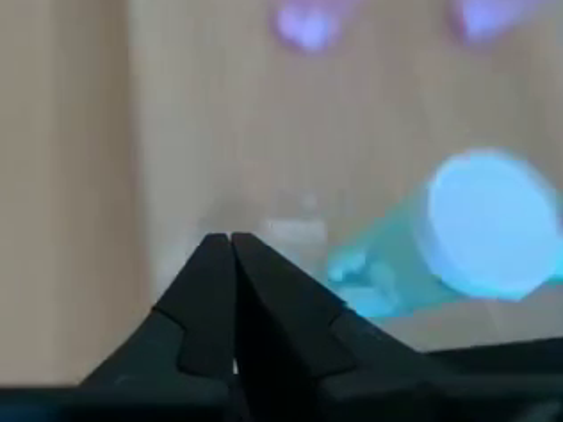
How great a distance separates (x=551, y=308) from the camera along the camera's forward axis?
18.0cm

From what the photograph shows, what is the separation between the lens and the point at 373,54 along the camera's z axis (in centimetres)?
19.6

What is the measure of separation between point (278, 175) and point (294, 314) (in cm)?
10.0

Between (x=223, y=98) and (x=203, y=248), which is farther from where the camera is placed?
(x=223, y=98)

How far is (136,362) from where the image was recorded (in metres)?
0.060

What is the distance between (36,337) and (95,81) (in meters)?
0.147

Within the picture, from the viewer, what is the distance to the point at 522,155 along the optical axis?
7.83 inches

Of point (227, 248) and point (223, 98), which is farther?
point (223, 98)

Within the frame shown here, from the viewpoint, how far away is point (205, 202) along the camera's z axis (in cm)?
16.4

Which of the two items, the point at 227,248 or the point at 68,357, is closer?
the point at 227,248

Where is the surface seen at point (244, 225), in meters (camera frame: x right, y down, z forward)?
(-0.011, 0.004, 0.165)

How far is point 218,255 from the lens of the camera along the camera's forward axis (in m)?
0.095

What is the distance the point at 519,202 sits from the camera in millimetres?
117

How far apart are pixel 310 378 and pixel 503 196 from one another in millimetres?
66

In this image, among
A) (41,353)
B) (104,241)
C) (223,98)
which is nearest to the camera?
(223,98)

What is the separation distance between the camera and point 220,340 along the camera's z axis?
2.64 inches

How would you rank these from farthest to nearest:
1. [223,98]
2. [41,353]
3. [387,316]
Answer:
[41,353] → [223,98] → [387,316]

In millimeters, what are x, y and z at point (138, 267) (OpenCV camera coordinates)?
(-76, 30, 296)

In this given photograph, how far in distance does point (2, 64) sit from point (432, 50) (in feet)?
0.779

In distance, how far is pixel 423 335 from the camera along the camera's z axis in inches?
6.50

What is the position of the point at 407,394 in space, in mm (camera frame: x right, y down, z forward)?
(9, 14, 48)

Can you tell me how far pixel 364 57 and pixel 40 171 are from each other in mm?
190
